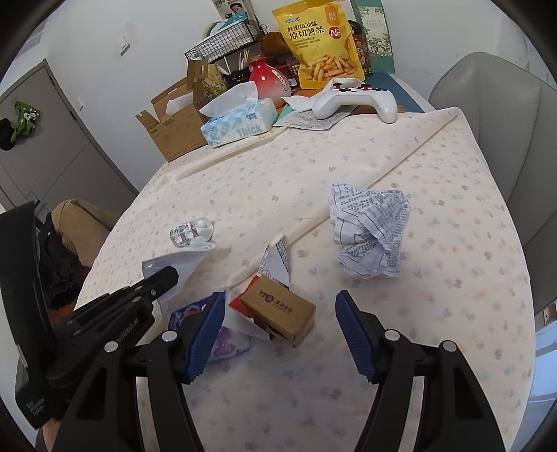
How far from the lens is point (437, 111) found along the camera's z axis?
21.6 centimetres

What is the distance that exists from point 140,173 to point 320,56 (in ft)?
4.853

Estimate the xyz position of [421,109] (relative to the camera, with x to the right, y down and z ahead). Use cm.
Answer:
(27.4, -24.9, 28.6)

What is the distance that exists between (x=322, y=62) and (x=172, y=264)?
1.916ft

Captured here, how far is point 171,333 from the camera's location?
7.1cm

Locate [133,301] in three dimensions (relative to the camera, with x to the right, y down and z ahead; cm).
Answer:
(-9.2, 4.0, 10.8)

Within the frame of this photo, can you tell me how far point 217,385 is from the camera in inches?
5.57

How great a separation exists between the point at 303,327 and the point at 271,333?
1.12 inches

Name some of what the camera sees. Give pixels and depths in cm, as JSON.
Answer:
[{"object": "crumpled printed paper", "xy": [371, 229], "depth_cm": 12.3}, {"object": "red-and-white wrapper", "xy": [238, 306], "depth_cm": 13.8}, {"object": "red vase", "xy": [270, 82], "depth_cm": 40.1}, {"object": "small brown box", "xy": [279, 309], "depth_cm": 13.0}]

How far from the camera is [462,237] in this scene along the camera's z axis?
14.1 centimetres

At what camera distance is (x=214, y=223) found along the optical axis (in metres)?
0.259

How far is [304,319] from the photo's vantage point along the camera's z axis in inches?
4.91

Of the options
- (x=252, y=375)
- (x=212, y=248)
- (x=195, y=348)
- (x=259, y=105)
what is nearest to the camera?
(x=195, y=348)

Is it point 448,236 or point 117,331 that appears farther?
point 448,236

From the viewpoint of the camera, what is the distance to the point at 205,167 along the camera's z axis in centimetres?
36.6

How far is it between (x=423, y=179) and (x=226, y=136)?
353 millimetres

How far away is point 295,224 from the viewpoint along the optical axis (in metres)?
0.202

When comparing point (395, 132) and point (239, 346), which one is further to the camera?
point (395, 132)
